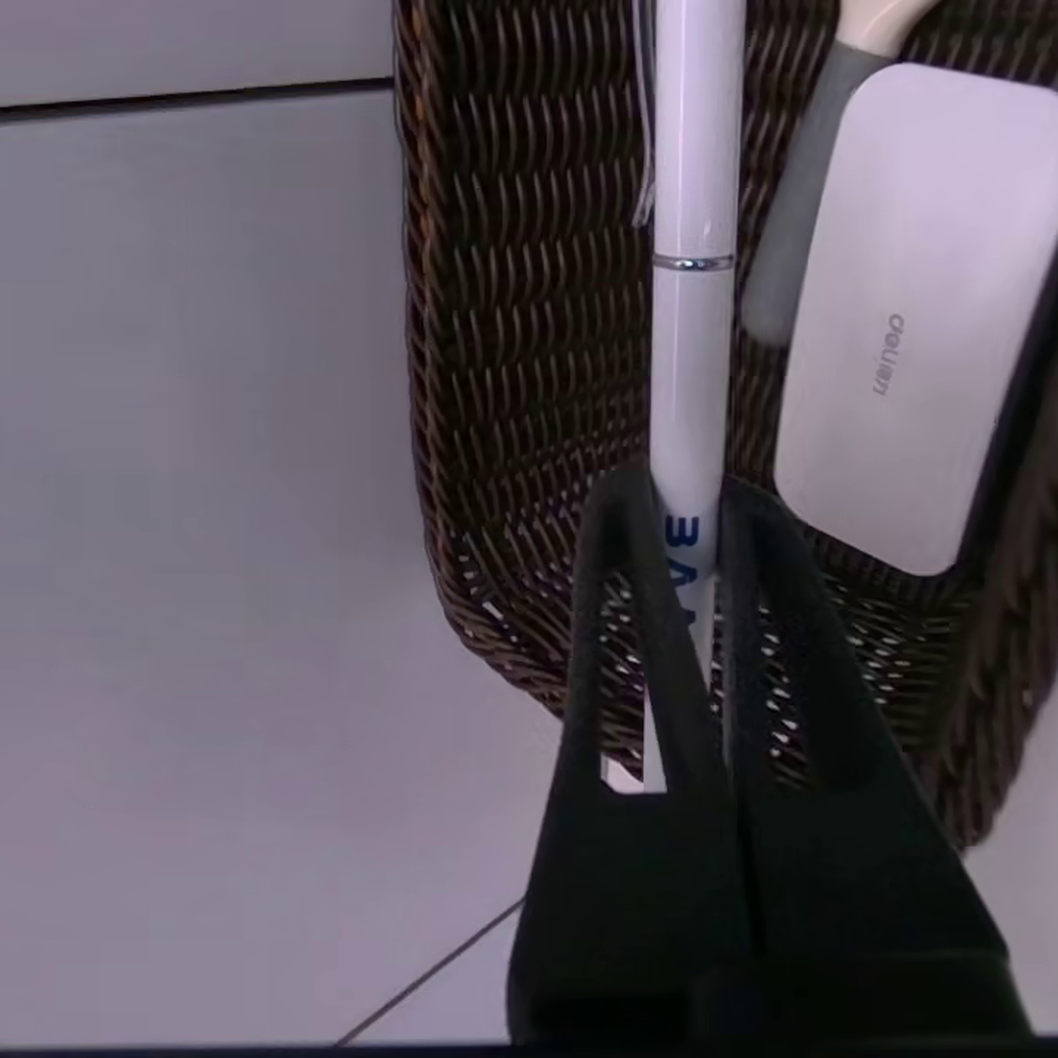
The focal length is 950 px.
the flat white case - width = 59 millimetres
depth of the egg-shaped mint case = Not in frame
